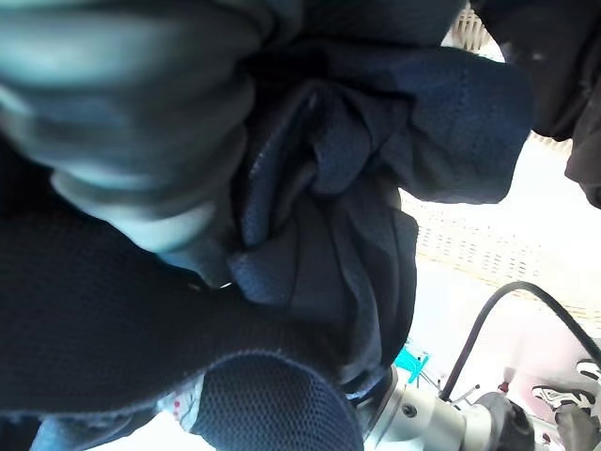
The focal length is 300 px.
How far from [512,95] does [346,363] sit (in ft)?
0.293

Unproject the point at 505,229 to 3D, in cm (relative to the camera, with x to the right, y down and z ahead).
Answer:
(25.1, -1.2, 34.0)

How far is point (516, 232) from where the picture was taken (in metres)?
0.335

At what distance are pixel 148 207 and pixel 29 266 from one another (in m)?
0.026

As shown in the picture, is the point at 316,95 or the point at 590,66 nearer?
the point at 316,95

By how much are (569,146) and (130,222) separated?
1.143 ft

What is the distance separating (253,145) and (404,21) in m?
0.044

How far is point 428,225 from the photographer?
398 millimetres

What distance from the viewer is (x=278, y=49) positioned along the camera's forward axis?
7.0 centimetres

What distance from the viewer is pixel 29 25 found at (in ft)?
0.123

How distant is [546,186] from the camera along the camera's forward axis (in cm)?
28.7

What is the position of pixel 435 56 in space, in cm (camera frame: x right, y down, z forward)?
(3.5, -4.3, 7.0)

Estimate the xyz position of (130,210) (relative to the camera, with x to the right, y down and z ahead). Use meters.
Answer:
(-0.033, -0.006, 0.062)

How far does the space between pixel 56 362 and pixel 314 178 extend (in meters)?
0.072

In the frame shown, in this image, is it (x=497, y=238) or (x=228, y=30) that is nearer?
(x=228, y=30)

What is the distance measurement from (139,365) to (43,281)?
0.028 m

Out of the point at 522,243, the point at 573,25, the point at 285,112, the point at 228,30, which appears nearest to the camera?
the point at 228,30

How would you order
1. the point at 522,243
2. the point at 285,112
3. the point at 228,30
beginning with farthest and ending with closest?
the point at 522,243
the point at 285,112
the point at 228,30

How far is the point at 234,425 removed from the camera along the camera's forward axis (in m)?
0.085

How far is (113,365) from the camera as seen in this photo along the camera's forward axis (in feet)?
0.226

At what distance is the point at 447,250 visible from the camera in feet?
1.338

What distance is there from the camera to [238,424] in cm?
8.5

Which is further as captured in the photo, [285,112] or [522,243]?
[522,243]
